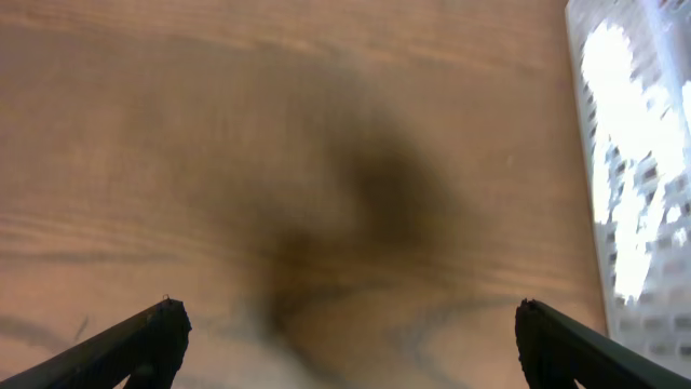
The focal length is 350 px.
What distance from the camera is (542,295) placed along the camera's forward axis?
0.227 meters

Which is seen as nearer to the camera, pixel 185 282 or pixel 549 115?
pixel 185 282

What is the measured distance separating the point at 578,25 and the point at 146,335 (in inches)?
14.63

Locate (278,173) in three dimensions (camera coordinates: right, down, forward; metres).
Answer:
(-0.050, -0.016, 0.253)

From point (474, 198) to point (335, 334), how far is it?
0.439ft

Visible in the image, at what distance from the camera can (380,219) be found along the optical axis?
0.243 m

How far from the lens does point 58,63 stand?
0.929ft

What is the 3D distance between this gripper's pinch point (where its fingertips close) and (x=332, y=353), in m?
0.132

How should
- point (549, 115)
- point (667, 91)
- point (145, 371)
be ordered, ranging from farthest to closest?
point (549, 115) > point (667, 91) > point (145, 371)

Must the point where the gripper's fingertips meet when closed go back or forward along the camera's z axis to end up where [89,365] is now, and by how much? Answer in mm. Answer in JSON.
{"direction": "back", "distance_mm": 33}

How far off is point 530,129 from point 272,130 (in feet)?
0.657

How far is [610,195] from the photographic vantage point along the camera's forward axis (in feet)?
0.767

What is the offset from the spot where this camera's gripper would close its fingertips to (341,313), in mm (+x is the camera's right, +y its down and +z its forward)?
(-3, 41, 125)

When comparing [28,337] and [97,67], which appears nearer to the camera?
[28,337]

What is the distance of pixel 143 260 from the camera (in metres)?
0.228

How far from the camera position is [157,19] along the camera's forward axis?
30.3cm

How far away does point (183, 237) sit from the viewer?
23.5 cm

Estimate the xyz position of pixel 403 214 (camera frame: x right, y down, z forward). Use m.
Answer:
(0.039, 0.013, 0.245)

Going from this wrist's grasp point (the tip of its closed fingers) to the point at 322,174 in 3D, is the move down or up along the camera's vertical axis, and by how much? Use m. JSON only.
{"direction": "up", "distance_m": 0.049}

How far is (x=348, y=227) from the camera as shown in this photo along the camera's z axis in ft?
0.789

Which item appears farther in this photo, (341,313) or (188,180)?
(188,180)

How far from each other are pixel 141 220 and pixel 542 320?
243mm

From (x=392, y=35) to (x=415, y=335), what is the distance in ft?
0.794

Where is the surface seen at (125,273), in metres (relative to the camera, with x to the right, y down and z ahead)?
(-0.143, 0.051, 0.225)

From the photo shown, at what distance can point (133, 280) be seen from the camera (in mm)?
223

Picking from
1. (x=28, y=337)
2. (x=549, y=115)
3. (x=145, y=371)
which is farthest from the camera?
(x=549, y=115)

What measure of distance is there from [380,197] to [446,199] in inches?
1.85
